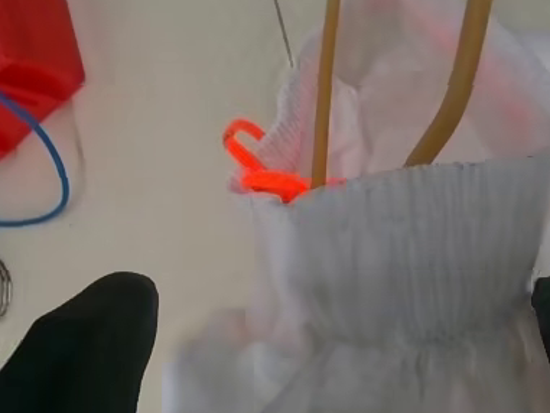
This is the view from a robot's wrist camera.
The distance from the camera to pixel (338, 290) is 9cm.
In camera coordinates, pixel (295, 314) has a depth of 10cm.
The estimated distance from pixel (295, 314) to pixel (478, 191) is 4cm.
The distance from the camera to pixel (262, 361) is 11cm.
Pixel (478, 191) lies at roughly 9cm from the camera.
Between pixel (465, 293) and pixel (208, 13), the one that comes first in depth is pixel (465, 293).
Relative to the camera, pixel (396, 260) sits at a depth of 9cm.
